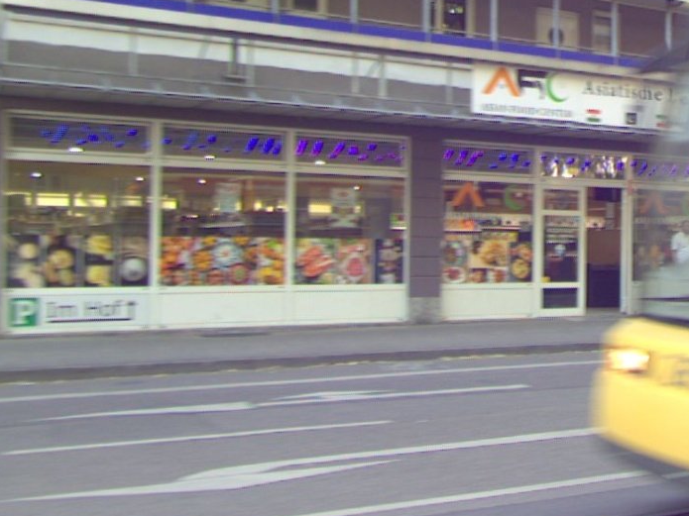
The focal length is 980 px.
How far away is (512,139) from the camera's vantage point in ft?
54.8

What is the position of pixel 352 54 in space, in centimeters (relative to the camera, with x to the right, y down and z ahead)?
(15, -305, 1540)

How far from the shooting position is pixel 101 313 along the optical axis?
14690mm

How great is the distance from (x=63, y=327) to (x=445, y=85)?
6.76 metres

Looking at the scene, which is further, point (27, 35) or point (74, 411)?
point (27, 35)

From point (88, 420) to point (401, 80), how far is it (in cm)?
839

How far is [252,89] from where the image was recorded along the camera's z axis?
45.6 feet

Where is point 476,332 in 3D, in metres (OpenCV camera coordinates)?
(2.08, 1.12, 15.21)

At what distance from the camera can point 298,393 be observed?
1084 centimetres

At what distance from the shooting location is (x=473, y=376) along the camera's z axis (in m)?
11.7

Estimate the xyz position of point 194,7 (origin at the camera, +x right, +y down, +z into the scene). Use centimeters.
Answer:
(-213, -355, 1493)

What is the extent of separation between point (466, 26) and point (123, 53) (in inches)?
270

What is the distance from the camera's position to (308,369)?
13.1m

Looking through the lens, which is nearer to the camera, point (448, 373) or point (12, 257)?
point (448, 373)

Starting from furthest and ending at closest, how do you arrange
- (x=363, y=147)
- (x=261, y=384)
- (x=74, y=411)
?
1. (x=363, y=147)
2. (x=261, y=384)
3. (x=74, y=411)

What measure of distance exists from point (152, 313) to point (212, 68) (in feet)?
11.7

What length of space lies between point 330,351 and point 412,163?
3.84 m

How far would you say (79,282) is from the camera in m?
14.5

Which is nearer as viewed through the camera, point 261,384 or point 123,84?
point 261,384

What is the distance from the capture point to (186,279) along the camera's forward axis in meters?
15.0

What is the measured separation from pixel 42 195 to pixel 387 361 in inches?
844

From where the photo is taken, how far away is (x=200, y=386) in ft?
38.7

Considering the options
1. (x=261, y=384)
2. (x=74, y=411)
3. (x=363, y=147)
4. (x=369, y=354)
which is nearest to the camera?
(x=74, y=411)
